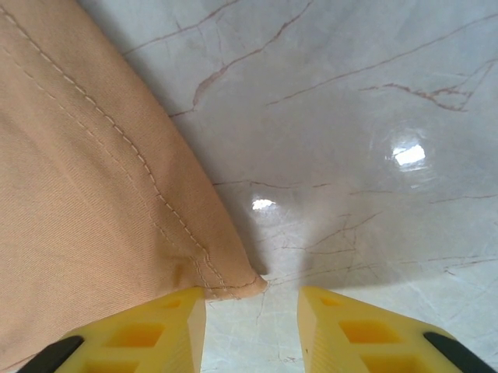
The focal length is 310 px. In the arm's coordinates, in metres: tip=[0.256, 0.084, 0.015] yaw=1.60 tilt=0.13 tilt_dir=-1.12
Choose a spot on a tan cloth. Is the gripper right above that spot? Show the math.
Tan cloth: pixel (114, 221)
Going straight down, the gripper lands at: (251, 291)
Gap right in the image ≈ -0.038 m
Gap up in the image ≈ 0.026 m
Image right, in the arm's axes = (cos(yaw), sin(yaw)) = (cos(1.60), sin(1.60)) = (-0.029, 1.000)
Image up, in the arm's axes = (-sin(yaw), cos(yaw)) = (-1.000, -0.029)
Move = gap right * image right + gap up * image up = -0.038 * (-0.029, 1.000) + 0.026 * (-1.000, -0.029) = (-0.025, -0.039) m
Target = tip + move = (0.256, 0.084) + (-0.025, -0.039) = (0.231, 0.045) m
Distance to move = sqrt((-0.025)^2 + (-0.039)^2) = 0.046 m
Lined up (within 0.02 m)? 0.046 >= 0.02, so no
